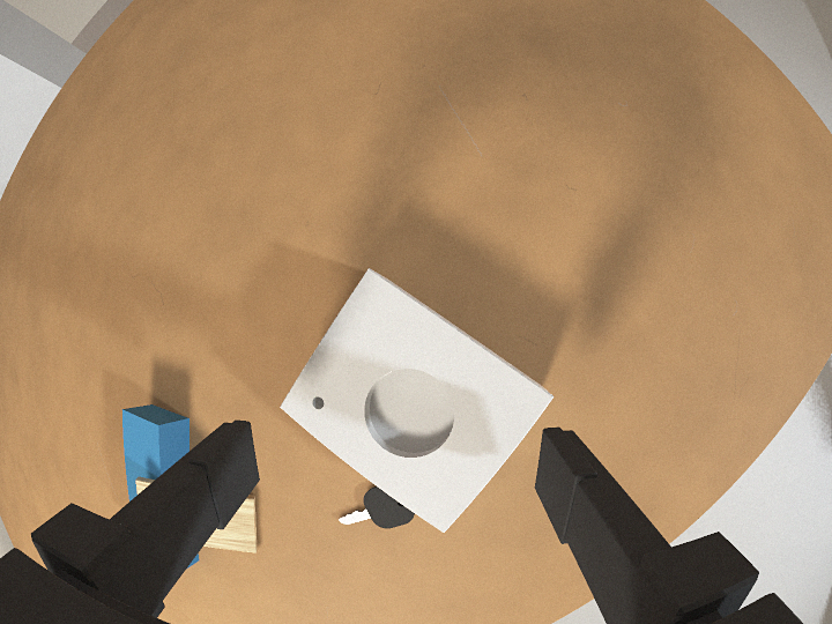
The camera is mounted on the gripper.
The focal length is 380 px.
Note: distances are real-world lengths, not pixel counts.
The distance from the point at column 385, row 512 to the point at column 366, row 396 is 7.4 cm.
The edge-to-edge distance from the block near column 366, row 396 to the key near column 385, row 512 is 0.7 cm.
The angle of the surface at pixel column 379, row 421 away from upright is 89 degrees.
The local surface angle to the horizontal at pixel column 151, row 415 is 89 degrees.
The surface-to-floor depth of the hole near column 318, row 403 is 0.5 cm.
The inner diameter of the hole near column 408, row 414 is 3.8 cm.
